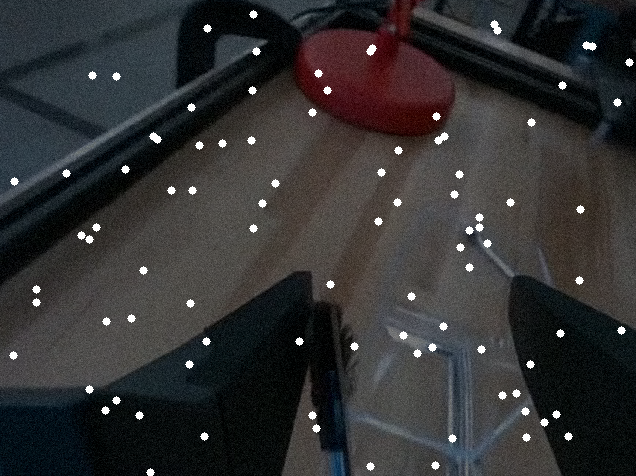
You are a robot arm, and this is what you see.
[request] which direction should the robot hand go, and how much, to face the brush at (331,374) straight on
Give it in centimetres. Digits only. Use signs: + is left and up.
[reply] [1.9, -0.6]
